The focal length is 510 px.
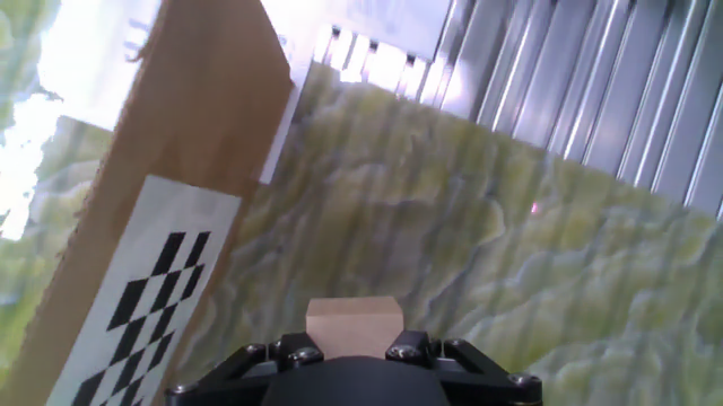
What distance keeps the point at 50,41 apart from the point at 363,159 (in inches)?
8.82

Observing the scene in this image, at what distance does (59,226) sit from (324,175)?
0.177 m

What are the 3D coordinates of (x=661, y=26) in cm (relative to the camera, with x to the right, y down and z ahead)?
(21.3, -12.4, 36.8)

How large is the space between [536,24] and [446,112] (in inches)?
3.50

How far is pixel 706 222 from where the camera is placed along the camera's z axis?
0.364 metres

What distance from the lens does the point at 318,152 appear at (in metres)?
0.352

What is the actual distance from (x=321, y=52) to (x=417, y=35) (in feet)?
0.224

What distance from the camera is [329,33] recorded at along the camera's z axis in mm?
353

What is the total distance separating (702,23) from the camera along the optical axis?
37.0cm

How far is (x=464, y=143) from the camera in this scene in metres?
0.358

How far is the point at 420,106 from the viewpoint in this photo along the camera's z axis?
35.7 cm

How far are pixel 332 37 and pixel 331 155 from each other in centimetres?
8.1

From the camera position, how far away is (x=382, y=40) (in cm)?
35.6

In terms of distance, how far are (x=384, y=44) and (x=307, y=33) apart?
0.054 m

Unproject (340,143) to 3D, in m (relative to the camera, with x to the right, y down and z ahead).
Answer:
(-0.017, -0.038, 0.354)

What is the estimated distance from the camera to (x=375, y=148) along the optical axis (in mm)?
357

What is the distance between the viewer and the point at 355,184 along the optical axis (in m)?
0.356

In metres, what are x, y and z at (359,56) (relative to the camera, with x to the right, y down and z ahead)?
(-0.003, -0.099, 0.355)
